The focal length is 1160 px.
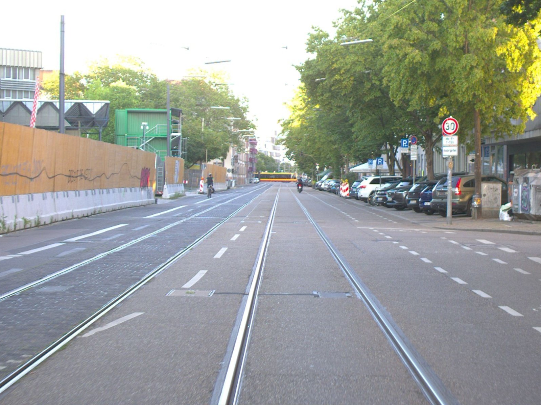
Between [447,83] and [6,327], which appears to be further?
[447,83]

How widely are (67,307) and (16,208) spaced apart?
2032cm

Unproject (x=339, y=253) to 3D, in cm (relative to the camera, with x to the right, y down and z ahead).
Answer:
(131, 96, 2190)

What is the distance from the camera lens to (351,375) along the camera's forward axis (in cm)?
870

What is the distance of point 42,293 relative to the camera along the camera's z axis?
14128mm

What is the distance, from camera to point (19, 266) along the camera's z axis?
17.9 metres

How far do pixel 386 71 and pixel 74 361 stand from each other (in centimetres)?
4501

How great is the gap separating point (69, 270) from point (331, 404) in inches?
413

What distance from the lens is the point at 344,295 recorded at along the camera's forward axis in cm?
1433

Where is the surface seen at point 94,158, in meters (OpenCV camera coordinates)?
(-6.76, -1.69, 44.61)

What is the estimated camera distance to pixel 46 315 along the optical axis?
11.9 meters

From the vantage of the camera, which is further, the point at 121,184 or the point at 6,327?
the point at 121,184

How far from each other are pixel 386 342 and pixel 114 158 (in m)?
40.5

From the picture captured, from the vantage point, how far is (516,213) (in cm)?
4026

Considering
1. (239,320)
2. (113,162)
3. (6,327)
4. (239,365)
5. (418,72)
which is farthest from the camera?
(113,162)

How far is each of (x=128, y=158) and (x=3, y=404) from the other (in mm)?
47898

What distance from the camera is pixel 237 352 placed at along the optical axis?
991 centimetres

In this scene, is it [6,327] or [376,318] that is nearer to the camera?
[6,327]

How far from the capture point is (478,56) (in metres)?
38.0

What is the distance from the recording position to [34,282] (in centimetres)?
1550

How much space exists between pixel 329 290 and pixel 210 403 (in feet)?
24.7

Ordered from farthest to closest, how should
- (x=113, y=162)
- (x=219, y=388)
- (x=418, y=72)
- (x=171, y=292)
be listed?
(x=113, y=162) > (x=418, y=72) > (x=171, y=292) > (x=219, y=388)

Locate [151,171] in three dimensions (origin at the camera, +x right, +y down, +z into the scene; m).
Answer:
(-6.53, -1.70, 63.94)
